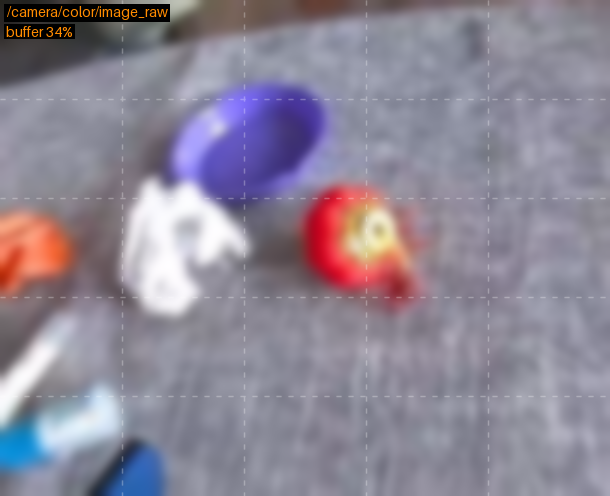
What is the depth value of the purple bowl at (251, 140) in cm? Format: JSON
{"value_cm": 29.1}

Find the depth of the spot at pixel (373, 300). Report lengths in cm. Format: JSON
{"value_cm": 21.5}

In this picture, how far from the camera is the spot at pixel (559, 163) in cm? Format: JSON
{"value_cm": 23.0}

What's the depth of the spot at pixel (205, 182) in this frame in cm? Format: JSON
{"value_cm": 27.8}

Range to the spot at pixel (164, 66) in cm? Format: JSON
{"value_cm": 37.1}

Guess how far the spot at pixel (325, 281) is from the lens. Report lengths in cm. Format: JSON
{"value_cm": 22.7}

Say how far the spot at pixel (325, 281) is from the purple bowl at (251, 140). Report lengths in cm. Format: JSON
{"value_cm": 9.9}

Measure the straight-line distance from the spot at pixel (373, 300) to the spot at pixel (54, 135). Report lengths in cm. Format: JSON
{"value_cm": 26.4}

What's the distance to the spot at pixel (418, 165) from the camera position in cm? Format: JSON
{"value_cm": 25.0}

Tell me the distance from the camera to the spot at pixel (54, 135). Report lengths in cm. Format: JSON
{"value_cm": 36.4}

